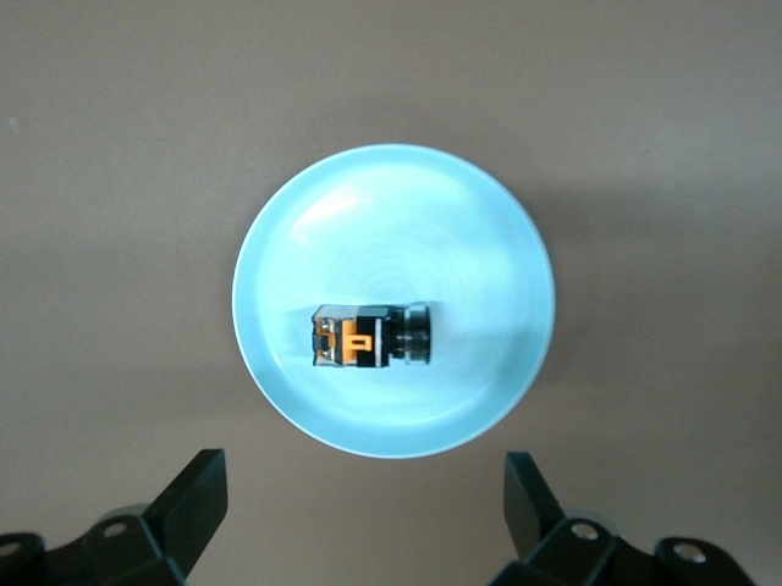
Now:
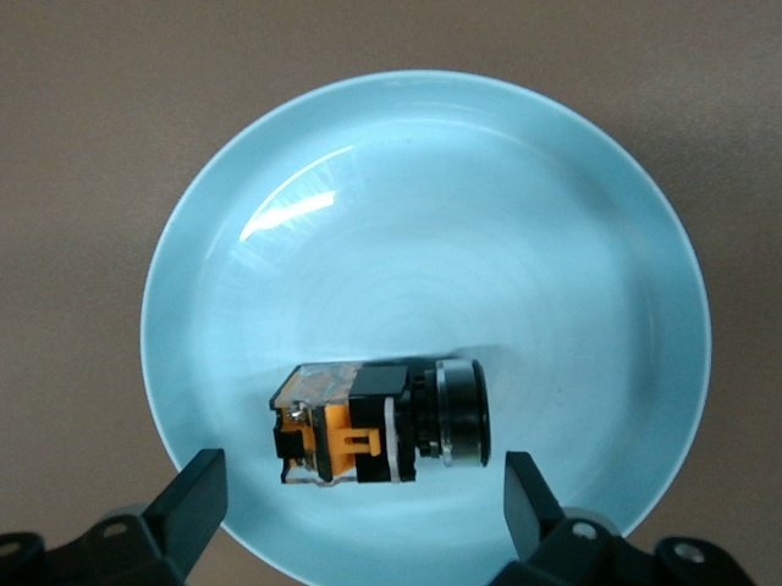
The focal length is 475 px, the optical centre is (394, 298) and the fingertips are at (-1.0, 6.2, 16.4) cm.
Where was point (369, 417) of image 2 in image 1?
[366, 328]
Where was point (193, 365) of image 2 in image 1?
[259, 300]
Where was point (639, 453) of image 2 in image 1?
[516, 370]
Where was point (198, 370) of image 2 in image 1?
[262, 304]
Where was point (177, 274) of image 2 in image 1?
[258, 244]
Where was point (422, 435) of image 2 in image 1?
[394, 342]
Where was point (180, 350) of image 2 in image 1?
[253, 290]
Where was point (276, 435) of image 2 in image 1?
[313, 336]
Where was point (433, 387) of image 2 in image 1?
[402, 318]
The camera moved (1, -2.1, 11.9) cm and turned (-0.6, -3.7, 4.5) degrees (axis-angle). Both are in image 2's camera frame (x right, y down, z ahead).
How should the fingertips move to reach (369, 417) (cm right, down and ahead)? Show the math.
Match in image 1: (366, 328)
Lens distortion: small
Without the rotation = (366, 328) rotated by (0.6, 3.7, -4.5) degrees = (399, 324)
Disparity in y = 324 − 417 = -93 px
Pixels from centre = 324 − 298 = 26 px
Depth = (focal length × move down − pixels from centre × move ahead) / disparity = (475 × (-2.1) − 26 × 11.9) / (-93) = (-997.5 − 309.4) / (-93) = -1306.9 / (-93) = 14.1 cm
Right of the camera = (x − centre x) × depth / focal length = (369 − 394) × 14.1 / 475 = -0.7 cm
Down from the camera = (y − centre y) × depth / focal length = (417 − 298) × 14.1 / 475 = 3.5 cm
From the fingertips = (right, down, depth) − fingertips = (-0.7, 3.5, 14.1) − (-1.0, 6.2, 16.4) = (0.3, -2.7, -2.3) cm
Would the fingertips close on that exact spot? no
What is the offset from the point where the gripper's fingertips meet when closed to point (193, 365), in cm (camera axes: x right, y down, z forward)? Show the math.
Match in image 1: (259, 300)
Lens distortion: small
Without the rotation = (259, 300) rotated by (0.6, 3.7, -4.5) degrees = (292, 304)
Disparity in x = 292 − 193 = 99 px
Pixels from centre = 292 − 394 = -102 px
Depth = (focal length × move right − pixels from centre × move ahead) / disparity = (475 × 1 − (-102) × 11.9) / 99 = (475 − (-1213.8)) / 99 = 1688.8 / 99 = 17.1 cm
Right of the camera = (x − centre x) × depth / focal length = (193 − 394) × 17.1 / 475 = -7.2 cm
Down from the camera = (y − centre y) × depth / focal length = (365 − 298) × 17.1 / 475 = 2.4 cm
From the fingertips = (right, down, depth) − fingertips = (-7.2, 2.4, 17.1) − (-1.0, 6.2, 16.4) = (-6.2, -3.8, 0.7) cm
Would the fingertips close on that exact spot? no
